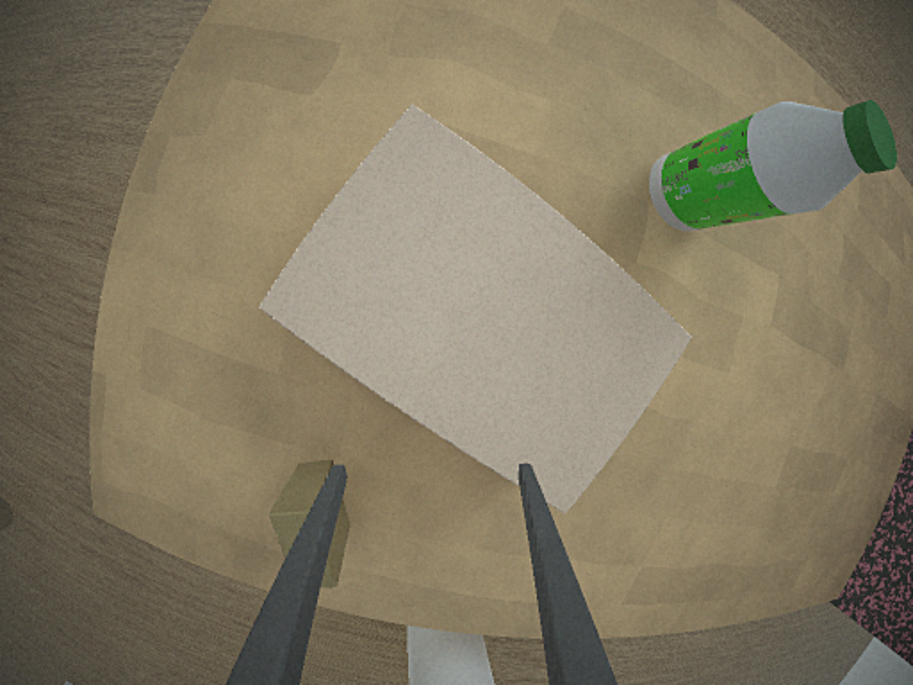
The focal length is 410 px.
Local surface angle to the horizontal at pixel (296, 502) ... 90 deg
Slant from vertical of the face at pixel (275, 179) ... 90 deg
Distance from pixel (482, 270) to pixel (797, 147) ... 0.156m
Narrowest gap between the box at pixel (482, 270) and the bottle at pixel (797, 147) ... 0.071m
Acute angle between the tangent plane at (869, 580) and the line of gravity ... 0 deg
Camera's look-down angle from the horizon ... 80 deg
